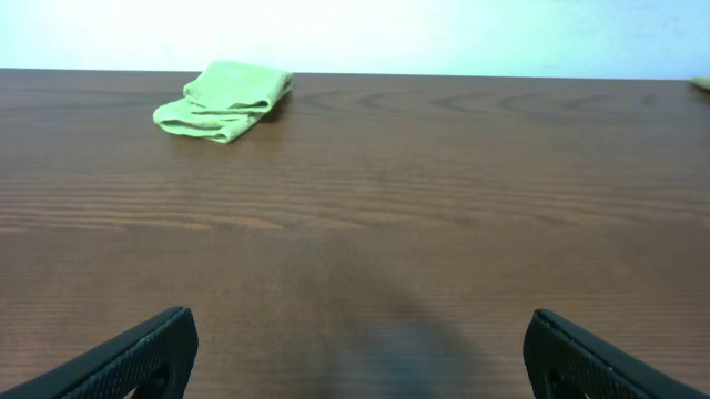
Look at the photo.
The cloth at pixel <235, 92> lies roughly 42.5 centimeters from the fingertips.
